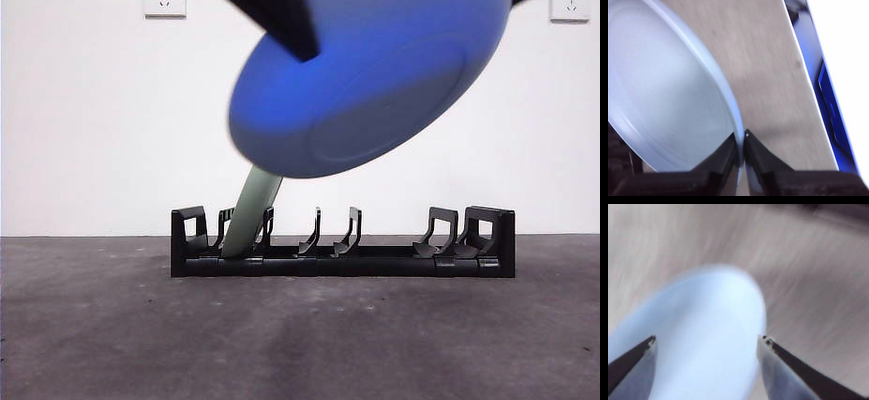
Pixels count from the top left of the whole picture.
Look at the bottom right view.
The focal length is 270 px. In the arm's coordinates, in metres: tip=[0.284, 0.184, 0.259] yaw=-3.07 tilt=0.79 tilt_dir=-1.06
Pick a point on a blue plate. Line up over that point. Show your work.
Blue plate: at (702, 309)
Spot straight below the gripper: (787, 368)
Offset right in the picture: about -0.079 m
Offset up in the picture: about 0.062 m
Picture right, in the arm's axes = (cos(yaw), sin(yaw)) = (cos(-3.07), sin(-3.07)) = (-0.997, -0.072)
Picture up, in the arm's axes = (-sin(yaw), cos(yaw)) = (0.072, -0.997)
Move = offset right * picture right + offset up * picture up = -0.079 * (-0.997, -0.072) + 0.062 * (0.072, -0.997) = (0.083, -0.056) m
Goal = tip + move = (0.284, 0.184) + (0.083, -0.056) = (0.367, 0.128) m
Distance to move = sqrt(0.083^2 + (-0.056)^2) = 0.100 m
Lined up to begin with (within 0.02 m)? 0.100 >= 0.02, so no
